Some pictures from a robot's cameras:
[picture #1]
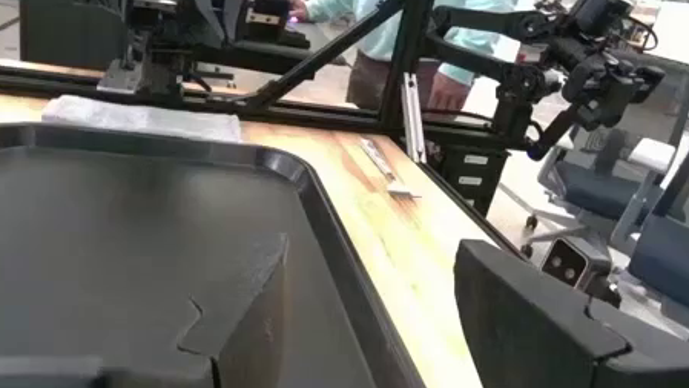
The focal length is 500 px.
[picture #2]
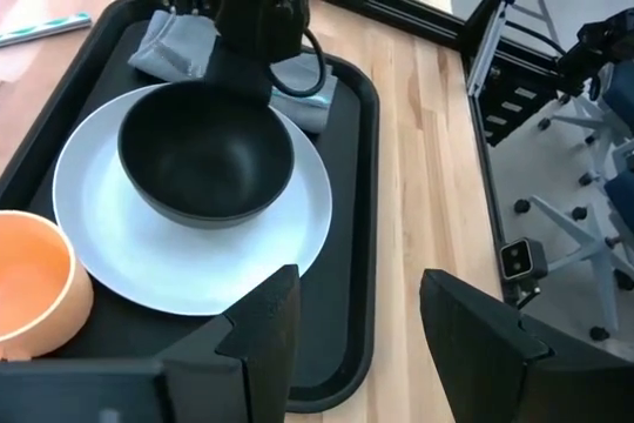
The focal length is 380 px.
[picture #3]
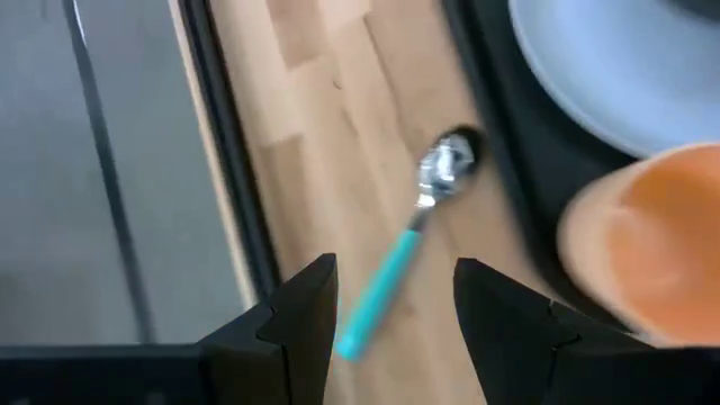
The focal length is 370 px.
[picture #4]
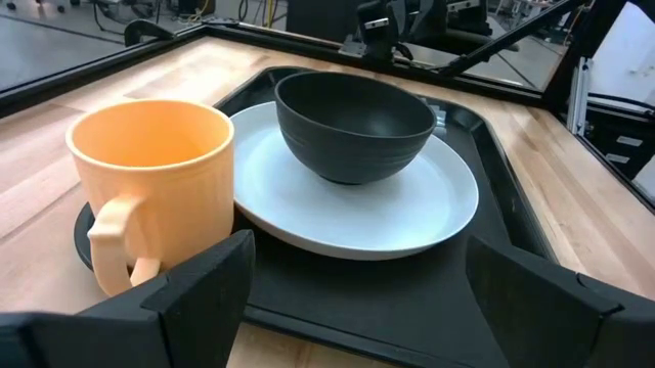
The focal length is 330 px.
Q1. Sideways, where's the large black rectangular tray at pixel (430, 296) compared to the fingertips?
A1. right by 7.1 cm

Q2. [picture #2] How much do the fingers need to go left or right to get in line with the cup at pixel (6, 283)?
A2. left by 26.3 cm

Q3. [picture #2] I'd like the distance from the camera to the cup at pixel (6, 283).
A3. 29.7 cm

